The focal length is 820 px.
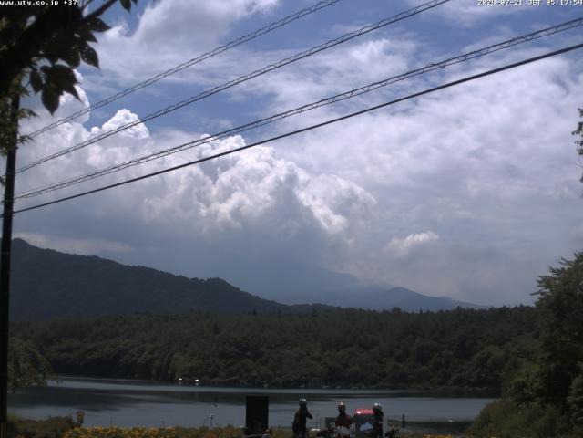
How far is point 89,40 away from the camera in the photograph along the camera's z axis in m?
5.01

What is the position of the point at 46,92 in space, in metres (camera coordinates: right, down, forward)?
(-1.44, -0.74, 4.82)

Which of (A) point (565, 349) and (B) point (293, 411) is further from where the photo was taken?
(B) point (293, 411)

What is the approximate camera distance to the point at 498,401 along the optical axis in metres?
33.8

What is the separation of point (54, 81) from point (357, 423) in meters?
20.8

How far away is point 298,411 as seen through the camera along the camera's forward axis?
17.8 meters

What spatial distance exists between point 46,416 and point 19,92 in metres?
52.2

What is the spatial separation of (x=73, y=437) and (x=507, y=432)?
536 inches

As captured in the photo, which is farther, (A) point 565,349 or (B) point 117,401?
(B) point 117,401

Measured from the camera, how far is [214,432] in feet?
68.9

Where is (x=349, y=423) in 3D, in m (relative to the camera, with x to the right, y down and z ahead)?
(1.26, 4.44, 17.77)

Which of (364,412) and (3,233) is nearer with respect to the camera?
(3,233)

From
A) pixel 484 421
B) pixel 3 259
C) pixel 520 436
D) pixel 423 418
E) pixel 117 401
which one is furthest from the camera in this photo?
pixel 117 401

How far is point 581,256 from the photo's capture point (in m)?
28.3

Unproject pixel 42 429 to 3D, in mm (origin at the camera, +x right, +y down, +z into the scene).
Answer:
(-7626, 6427, 25031)

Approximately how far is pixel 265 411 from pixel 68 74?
50.0ft

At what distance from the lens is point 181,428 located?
22.1 m

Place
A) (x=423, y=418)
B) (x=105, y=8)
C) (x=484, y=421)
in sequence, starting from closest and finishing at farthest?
1. (x=105, y=8)
2. (x=484, y=421)
3. (x=423, y=418)

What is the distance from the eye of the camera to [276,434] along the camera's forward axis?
803 inches

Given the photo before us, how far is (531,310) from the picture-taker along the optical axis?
32.0 meters

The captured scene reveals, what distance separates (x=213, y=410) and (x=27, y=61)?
2563 inches

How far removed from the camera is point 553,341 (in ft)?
90.5

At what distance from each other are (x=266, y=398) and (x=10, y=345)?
1708 cm
